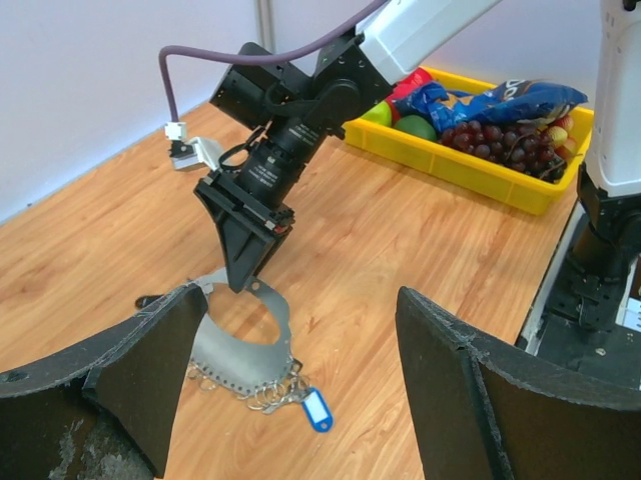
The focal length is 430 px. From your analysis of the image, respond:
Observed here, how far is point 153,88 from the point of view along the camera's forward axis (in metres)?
0.82

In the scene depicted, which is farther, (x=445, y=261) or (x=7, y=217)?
(x=7, y=217)

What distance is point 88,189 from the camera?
0.70 m

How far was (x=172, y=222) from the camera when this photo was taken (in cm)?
64.0

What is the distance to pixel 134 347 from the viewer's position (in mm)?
90

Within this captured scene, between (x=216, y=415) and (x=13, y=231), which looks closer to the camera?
(x=216, y=415)

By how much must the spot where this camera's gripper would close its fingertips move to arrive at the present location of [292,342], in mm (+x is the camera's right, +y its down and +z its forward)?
(-23, 99, 346)

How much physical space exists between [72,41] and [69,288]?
394 millimetres

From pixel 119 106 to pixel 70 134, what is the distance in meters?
0.10

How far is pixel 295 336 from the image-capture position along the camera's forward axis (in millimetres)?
501

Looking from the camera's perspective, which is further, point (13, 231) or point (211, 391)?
point (13, 231)

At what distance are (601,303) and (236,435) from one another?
0.44m

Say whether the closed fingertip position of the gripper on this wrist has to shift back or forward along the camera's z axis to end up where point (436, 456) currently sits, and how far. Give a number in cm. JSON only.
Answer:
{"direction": "back", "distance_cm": 4.1}

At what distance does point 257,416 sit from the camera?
43.5cm

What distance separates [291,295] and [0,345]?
35.4cm

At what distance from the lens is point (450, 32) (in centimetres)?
35.3

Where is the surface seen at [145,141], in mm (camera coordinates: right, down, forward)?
(-331, -186, 802)

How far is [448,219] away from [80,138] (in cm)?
62.4

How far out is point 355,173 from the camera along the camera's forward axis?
0.72 metres

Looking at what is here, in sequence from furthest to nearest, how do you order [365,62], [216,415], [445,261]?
[445,261], [216,415], [365,62]

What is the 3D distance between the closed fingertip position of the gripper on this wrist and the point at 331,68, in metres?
0.28

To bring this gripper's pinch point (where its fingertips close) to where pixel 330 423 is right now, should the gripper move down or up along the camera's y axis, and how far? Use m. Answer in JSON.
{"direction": "down", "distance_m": 0.164}

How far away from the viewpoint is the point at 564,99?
63.7cm

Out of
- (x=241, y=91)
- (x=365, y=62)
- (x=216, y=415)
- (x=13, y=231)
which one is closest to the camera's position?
(x=365, y=62)

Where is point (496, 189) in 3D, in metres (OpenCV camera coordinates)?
(0.257, -0.074, 0.648)

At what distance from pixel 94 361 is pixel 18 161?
0.74 meters

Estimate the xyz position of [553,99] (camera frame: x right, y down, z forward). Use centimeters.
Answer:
(32.4, -19.7, 62.0)
